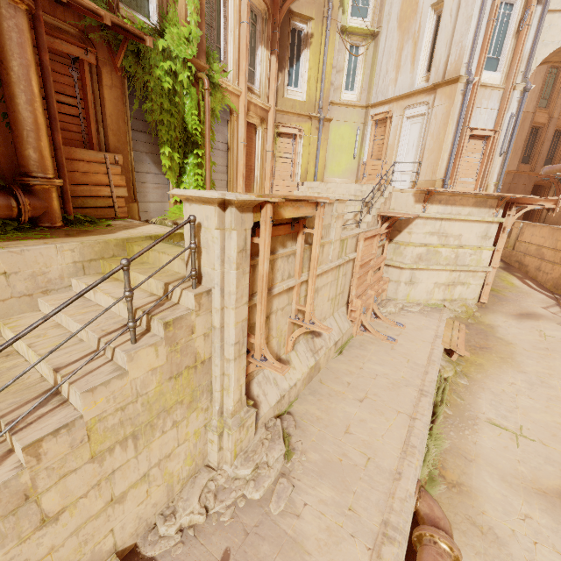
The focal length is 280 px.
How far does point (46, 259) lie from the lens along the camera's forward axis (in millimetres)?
4219

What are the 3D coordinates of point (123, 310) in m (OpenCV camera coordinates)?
(-2.14, 0.41, 3.82)

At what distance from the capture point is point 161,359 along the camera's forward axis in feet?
11.3

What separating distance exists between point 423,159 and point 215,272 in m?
13.9

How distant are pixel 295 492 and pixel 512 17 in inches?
755

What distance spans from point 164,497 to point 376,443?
12.8 ft

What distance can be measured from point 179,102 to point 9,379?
26.7 feet

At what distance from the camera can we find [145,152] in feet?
26.7

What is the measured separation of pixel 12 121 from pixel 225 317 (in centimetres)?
513

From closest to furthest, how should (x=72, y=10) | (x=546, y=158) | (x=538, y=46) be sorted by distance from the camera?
(x=72, y=10) → (x=538, y=46) → (x=546, y=158)

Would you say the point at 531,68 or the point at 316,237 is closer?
the point at 316,237

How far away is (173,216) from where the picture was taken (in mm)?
8578

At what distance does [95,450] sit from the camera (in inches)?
118

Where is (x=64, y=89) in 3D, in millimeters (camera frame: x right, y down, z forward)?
(-4730, -4174, 6141)

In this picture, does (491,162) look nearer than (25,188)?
No

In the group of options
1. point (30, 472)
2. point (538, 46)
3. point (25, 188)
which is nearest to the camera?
point (30, 472)

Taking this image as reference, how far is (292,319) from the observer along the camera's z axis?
6281 millimetres

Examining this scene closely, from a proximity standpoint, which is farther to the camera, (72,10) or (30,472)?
(72,10)

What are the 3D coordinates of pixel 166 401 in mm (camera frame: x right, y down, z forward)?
(-1492, 1596, 3688)

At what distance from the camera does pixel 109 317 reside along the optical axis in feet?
12.5

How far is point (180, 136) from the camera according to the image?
28.5ft

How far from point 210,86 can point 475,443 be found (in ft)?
42.4

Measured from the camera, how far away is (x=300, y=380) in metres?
6.66
